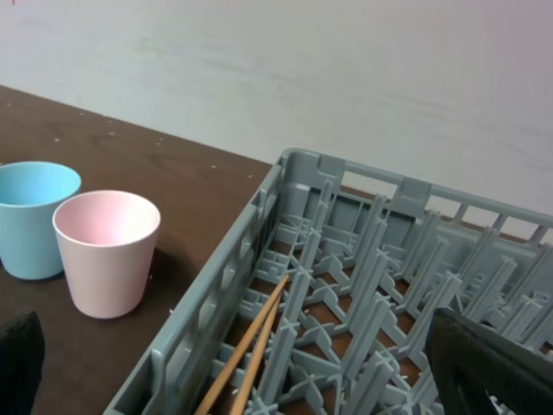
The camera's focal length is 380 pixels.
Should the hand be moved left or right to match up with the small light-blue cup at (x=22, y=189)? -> left
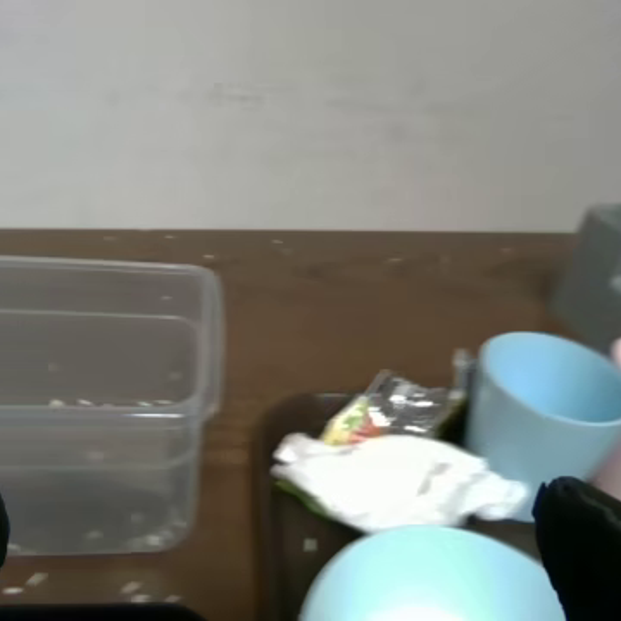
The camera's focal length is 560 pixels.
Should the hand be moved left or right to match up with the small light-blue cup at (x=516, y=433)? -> right
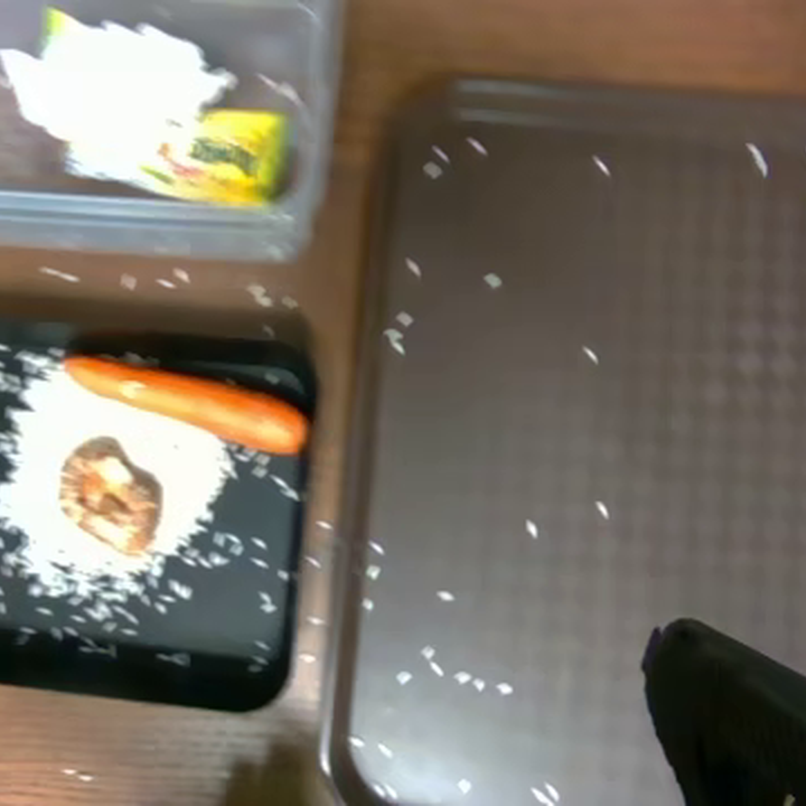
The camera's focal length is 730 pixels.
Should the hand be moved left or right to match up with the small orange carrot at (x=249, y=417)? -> left
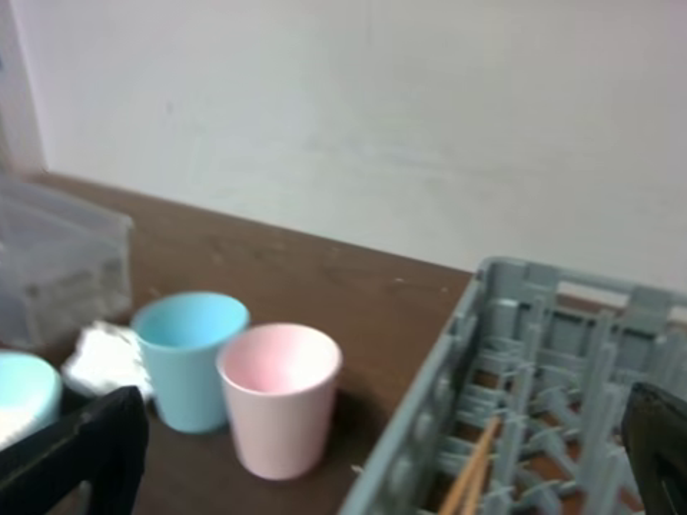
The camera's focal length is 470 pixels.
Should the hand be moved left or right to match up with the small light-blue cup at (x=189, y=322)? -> left
